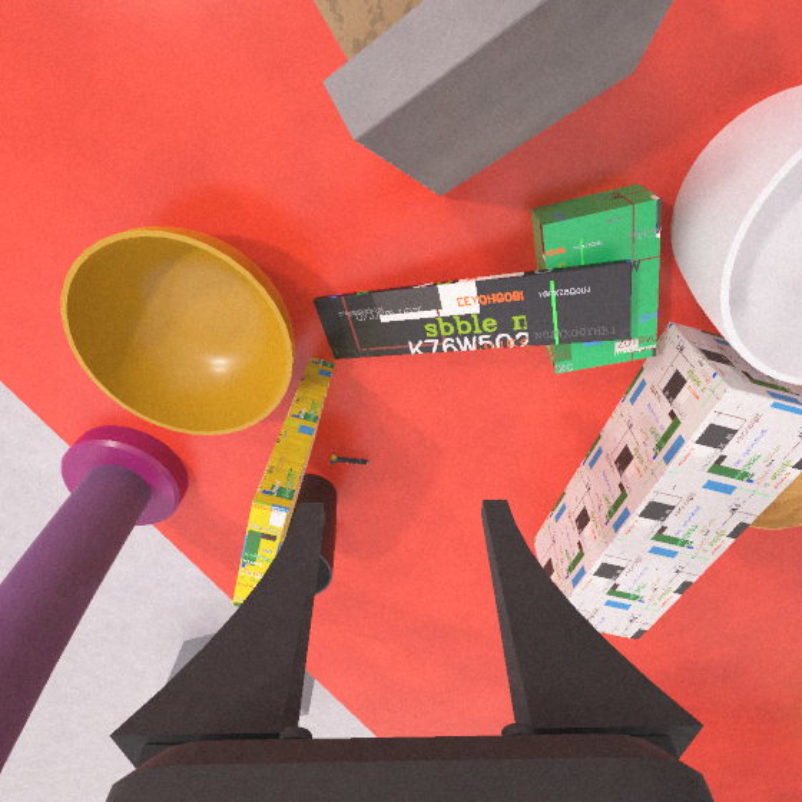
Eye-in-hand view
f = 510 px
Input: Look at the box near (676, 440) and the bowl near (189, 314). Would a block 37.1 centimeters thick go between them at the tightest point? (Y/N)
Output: N
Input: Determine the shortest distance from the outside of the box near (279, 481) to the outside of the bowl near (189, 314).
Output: 0.6 centimeters
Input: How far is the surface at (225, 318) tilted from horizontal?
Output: 0 deg
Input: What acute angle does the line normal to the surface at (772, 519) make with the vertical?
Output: 88 deg
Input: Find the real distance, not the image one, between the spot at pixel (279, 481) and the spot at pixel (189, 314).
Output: 14.4 centimeters
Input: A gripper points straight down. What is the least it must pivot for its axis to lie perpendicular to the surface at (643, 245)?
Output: 0 deg
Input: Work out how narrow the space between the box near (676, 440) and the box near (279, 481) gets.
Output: 19.3 centimeters
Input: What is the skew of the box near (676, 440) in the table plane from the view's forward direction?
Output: 11 deg
